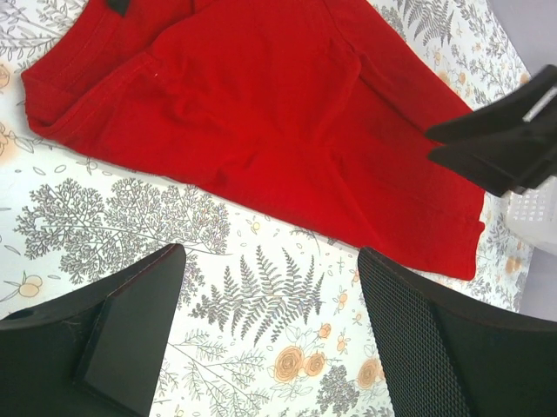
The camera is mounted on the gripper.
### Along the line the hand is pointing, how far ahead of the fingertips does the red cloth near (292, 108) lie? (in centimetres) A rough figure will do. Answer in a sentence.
The along-axis distance from the fingertips to the red cloth near (292, 108) works out to 20 cm.

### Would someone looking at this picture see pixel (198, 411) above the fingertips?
No.

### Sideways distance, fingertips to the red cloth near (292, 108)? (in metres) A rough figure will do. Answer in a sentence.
The sideways correction needed to align the end effector with the red cloth near (292, 108) is 0.02 m to the right.

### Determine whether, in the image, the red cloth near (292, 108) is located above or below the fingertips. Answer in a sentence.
In the image, the red cloth near (292, 108) is above the fingertips.

